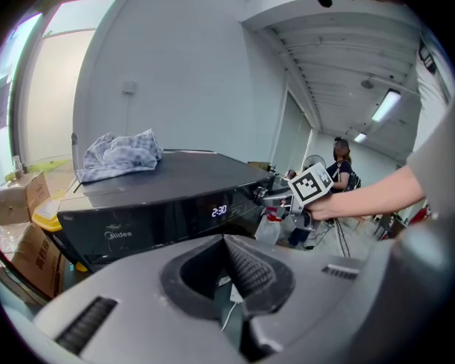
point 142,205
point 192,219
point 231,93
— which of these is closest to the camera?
point 142,205

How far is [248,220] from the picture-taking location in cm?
36.8

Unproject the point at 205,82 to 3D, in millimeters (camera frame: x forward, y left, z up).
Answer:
(719, 175, 816)

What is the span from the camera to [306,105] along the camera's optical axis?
2.214 m

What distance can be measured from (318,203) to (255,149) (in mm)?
1370

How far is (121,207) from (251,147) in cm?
145.5

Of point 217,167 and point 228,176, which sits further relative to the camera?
point 217,167

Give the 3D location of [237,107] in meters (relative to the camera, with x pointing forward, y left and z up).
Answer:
(1.026, -0.112, 0.771)

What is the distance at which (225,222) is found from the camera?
27.8 cm

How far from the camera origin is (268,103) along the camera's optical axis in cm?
129.6

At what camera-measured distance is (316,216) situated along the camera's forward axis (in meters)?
0.237

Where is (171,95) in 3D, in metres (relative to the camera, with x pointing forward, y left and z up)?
(0.625, 0.398, 0.613)

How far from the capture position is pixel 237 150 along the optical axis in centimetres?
127.2

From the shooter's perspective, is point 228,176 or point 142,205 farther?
point 228,176

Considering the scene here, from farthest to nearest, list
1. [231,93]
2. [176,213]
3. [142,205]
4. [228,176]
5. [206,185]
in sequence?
[231,93]
[228,176]
[206,185]
[176,213]
[142,205]

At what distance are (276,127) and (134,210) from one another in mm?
1983

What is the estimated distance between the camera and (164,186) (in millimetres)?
200

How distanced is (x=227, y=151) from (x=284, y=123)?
167.2 centimetres

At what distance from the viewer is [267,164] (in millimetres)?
1804

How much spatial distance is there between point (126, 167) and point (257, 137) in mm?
1463

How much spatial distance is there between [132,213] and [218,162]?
0.366 m

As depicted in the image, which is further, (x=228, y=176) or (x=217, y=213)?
(x=228, y=176)

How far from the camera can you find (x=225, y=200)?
0.249 m
